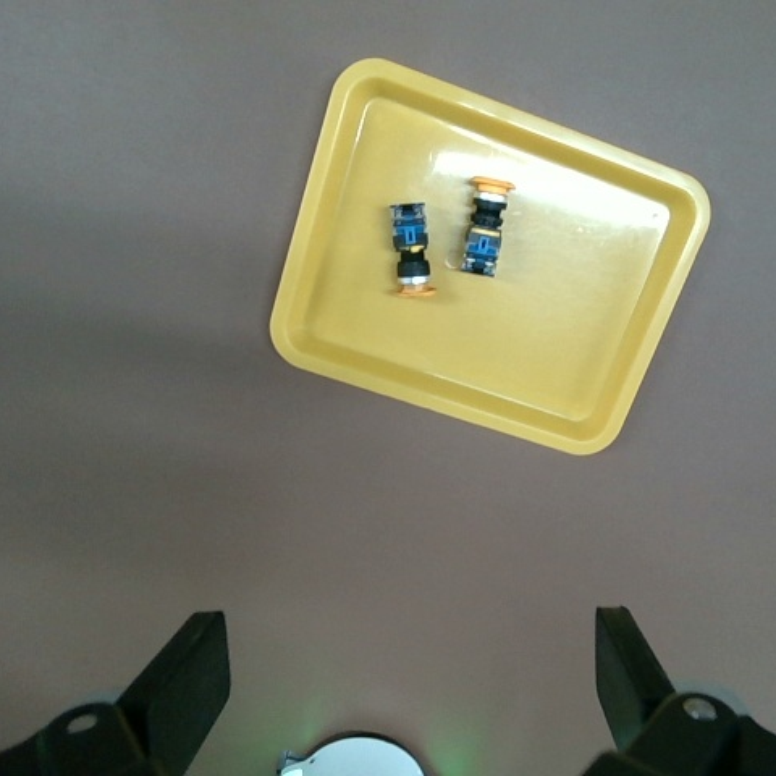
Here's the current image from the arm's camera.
I need to move sideways to line up with the tray near (547, 356), and the move is 10.3 centimetres right.
The axial distance from the jaws to the tray near (547, 356) is 43.1 centimetres.
To be aimed dead at the tray near (547, 356), I should move in my camera view up.
